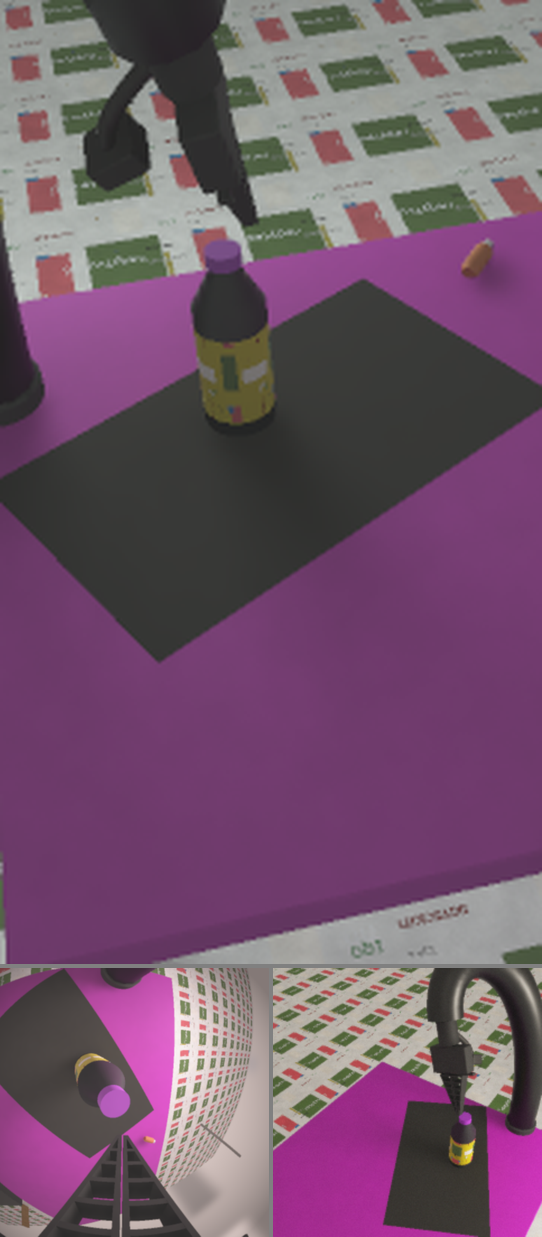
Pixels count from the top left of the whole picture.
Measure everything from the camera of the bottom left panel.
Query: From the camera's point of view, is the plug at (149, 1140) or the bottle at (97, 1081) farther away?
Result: The plug, by depth.
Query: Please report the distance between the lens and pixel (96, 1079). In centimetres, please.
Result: I'd say 13.7 cm.
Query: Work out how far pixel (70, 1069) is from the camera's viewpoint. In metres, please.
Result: That's 0.241 m.
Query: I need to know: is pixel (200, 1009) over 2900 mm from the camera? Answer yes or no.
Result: no
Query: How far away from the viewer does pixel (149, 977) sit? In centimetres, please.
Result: Around 21.2 cm.
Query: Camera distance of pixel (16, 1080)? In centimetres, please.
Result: It's 19.0 cm away.
